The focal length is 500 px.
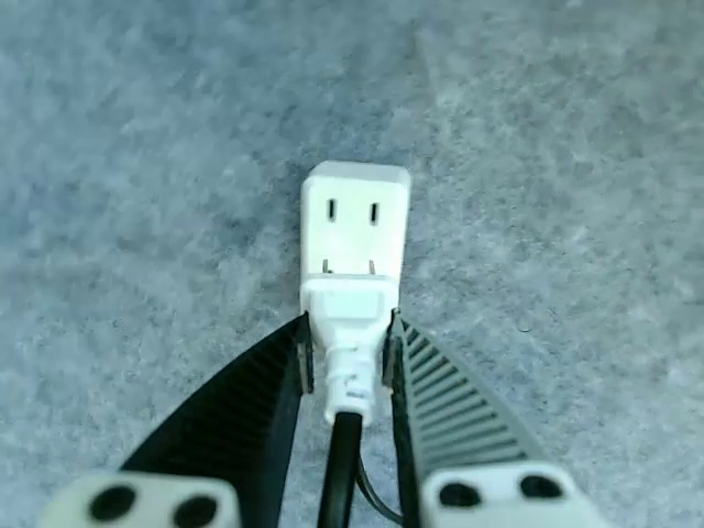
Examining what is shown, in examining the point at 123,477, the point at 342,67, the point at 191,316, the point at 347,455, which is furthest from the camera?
the point at 191,316

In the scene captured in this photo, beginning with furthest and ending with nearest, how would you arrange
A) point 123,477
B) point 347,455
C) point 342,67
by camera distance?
point 342,67 → point 347,455 → point 123,477

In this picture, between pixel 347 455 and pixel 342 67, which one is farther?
pixel 342 67

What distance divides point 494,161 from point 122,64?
11.5 cm

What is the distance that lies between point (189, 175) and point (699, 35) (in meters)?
0.160

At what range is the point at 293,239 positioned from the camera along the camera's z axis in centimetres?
16.7

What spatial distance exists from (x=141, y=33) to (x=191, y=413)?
10.8 cm

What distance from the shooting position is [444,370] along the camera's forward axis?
107mm

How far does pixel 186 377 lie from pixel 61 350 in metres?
0.045

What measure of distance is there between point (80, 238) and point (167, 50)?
0.223 feet

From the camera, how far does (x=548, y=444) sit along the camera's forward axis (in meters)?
0.209

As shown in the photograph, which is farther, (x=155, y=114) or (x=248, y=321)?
(x=248, y=321)

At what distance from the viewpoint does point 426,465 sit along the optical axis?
0.082 meters

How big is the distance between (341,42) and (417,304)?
0.294ft

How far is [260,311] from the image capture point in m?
0.178

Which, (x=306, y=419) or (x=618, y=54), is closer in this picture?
(x=618, y=54)

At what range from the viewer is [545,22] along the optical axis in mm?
143

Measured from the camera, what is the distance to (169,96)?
0.484ft

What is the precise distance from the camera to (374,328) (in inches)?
5.12

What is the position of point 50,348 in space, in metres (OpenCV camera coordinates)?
(-0.110, 0.030, 0.182)

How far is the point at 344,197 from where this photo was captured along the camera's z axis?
138 millimetres

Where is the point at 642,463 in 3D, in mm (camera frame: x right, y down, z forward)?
(126, 86, 215)

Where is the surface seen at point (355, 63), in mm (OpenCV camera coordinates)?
(1, -59, 146)
